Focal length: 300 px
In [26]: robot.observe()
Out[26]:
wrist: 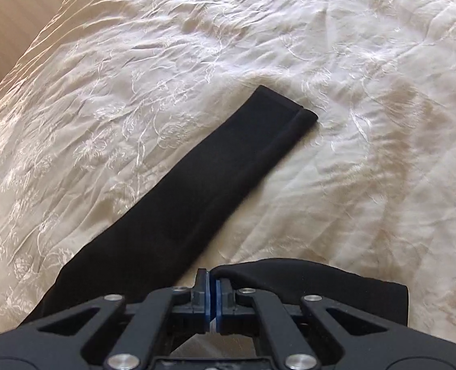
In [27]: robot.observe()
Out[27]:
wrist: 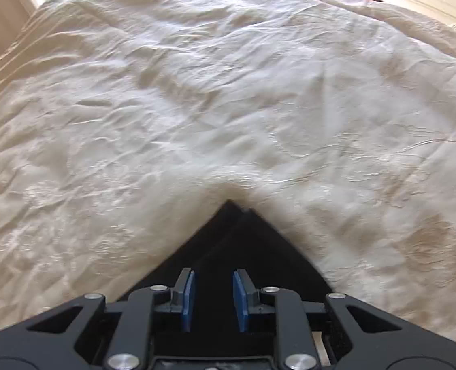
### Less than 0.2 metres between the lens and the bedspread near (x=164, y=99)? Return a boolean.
False

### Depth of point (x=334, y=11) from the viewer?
0.396 metres.

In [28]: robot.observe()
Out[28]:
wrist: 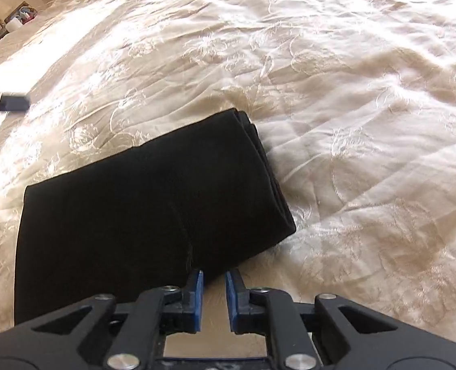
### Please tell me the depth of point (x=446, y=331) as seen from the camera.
0.150 metres.

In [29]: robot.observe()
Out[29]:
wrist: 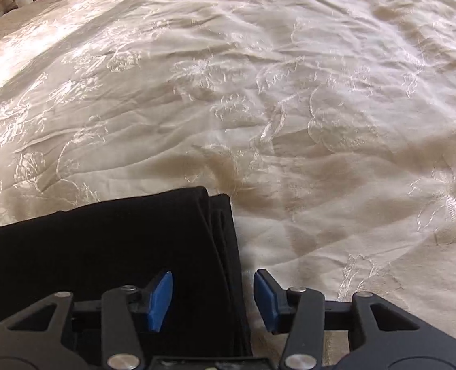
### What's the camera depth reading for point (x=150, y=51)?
0.361 metres.

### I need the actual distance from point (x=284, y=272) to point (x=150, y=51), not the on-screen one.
0.323 metres.

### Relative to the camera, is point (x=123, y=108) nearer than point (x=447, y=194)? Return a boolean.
False

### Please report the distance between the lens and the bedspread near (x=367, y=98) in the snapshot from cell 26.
0.277 metres.

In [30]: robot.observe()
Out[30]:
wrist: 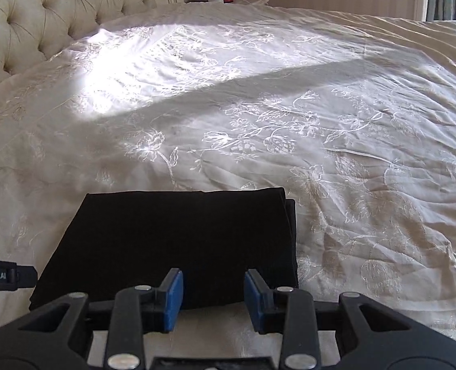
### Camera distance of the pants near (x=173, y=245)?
0.362 metres.

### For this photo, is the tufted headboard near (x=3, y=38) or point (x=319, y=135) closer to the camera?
Point (x=319, y=135).

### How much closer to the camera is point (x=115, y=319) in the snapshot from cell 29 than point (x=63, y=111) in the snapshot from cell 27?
0.380 metres.

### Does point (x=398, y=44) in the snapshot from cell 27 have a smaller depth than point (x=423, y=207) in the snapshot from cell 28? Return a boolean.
False

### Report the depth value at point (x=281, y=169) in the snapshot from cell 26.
0.276 metres.

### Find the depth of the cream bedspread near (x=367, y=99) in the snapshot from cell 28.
0.271 metres.

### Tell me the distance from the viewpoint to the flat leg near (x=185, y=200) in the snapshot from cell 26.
0.309 metres.

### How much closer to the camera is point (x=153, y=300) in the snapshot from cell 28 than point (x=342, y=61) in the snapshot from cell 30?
0.703 metres.

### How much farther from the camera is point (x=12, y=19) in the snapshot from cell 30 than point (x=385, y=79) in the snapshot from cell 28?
0.462 metres.

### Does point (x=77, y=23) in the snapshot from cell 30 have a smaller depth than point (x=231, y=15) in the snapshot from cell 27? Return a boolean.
False

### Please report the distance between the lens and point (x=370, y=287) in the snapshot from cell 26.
0.173 metres.

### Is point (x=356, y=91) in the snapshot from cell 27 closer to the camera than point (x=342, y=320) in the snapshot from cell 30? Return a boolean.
False

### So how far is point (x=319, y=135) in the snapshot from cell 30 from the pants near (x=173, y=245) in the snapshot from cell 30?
0.317 metres.

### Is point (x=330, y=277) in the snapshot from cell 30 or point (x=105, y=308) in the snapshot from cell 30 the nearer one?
Point (x=105, y=308) in the snapshot from cell 30.

